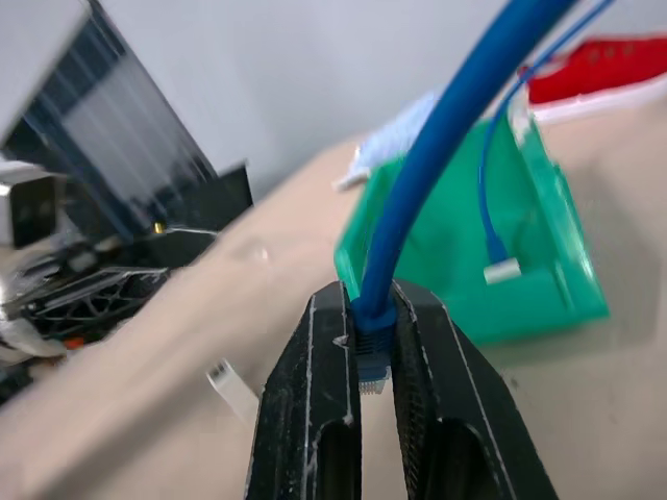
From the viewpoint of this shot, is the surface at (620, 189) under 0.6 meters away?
yes

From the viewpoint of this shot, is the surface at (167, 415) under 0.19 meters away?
no

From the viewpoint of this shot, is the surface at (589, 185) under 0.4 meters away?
yes

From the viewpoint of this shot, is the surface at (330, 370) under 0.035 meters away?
no

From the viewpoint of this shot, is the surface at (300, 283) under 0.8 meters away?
yes

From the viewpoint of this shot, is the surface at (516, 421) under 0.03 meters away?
no

